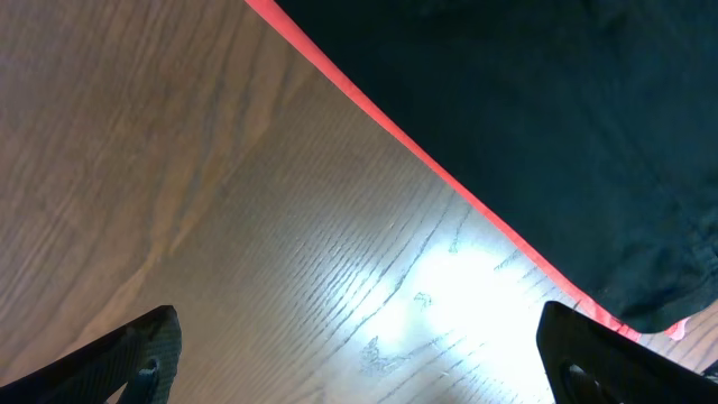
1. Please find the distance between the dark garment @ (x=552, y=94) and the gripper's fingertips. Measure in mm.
246 millimeters
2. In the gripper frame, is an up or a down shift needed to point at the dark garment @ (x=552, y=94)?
up
